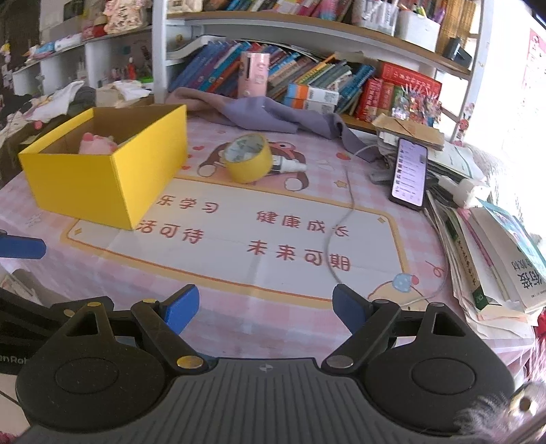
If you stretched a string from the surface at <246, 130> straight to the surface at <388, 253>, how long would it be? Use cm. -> 45.4 cm
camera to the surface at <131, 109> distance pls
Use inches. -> 15.9 in
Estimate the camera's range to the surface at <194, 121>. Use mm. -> 639 mm
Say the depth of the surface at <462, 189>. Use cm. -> 36.1 cm
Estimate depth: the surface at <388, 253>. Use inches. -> 13.2 in
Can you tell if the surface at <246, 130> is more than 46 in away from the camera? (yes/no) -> no
